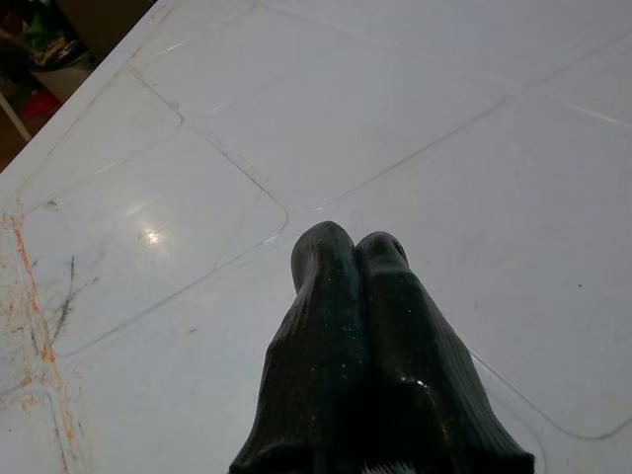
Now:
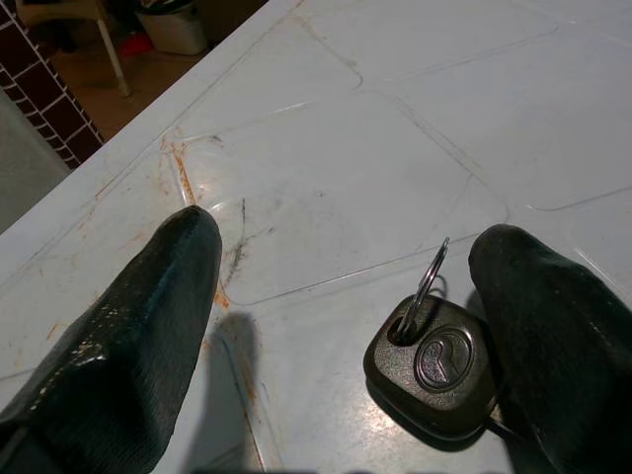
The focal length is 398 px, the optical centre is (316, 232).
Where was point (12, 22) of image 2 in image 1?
out of view
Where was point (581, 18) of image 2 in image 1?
[367, 23]
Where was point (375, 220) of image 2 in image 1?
[183, 249]
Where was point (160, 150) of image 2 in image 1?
[1, 226]
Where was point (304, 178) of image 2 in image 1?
[127, 224]
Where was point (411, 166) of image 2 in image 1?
[216, 192]
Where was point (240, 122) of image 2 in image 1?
[75, 183]
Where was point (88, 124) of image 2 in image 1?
out of view
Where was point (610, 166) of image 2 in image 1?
[373, 155]
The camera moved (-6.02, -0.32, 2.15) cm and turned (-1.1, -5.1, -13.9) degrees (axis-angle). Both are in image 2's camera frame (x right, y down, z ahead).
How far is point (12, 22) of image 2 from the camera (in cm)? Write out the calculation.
Same point in image 1: out of view, so can't triangulate
Depth ≈ 46.1 cm
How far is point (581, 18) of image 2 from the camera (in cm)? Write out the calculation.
Same point in image 1: (367, 23)
Lens distortion: small
With the camera's turn undone = (367, 23) rotated by (1.1, 5.1, 13.9) degrees = (456, 32)
Parallax in x = 456 - 581 = -125 px
Pixels from centre = 456 - 316 = 140 px
Depth = (focal length · move right - pixels from centre · move ahead) / parallax = (398 · (-6.02) - 140 · 2.15) / (-125) = (-2395.96 - 301) / (-125) = -2696.96 / (-125) = 21.6 cm
